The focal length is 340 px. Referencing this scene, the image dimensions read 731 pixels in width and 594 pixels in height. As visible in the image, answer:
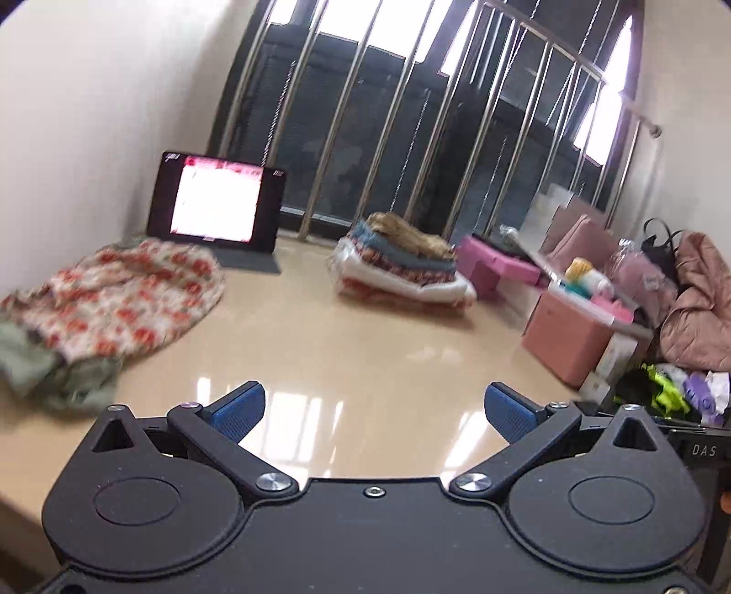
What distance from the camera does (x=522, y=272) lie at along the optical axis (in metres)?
0.76

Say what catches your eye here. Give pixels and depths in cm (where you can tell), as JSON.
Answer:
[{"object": "lit tablet", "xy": [217, 206], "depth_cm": 64.0}, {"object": "folded tan floral garment", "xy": [411, 236], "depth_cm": 64.8}, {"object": "green cloth", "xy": [41, 370]}, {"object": "beige table", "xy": [343, 357], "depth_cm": 43.1}, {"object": "unfolded red-flowered cloth", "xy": [124, 297], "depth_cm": 32.7}, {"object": "salmon box", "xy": [571, 338], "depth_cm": 54.6}]

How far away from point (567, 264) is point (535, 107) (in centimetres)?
48.5

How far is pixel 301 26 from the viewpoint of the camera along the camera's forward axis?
0.68 metres

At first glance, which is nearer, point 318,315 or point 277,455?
point 277,455

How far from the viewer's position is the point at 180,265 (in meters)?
0.45

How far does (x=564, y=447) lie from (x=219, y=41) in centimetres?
105.3

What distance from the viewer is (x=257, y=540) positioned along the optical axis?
4.3cm

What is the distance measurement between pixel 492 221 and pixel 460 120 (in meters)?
0.32

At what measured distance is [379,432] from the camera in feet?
1.05

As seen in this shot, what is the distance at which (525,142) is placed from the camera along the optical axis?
35.54 inches

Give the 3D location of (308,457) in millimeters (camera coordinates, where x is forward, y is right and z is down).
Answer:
(264, -56, 133)

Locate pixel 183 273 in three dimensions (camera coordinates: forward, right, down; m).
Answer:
(0.437, -0.277, -0.040)

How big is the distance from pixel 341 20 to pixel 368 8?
0.09m

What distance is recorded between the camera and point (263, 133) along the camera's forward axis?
2.621 feet

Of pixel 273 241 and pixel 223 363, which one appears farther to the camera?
pixel 273 241

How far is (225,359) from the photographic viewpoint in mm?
346

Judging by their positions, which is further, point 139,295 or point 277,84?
point 277,84
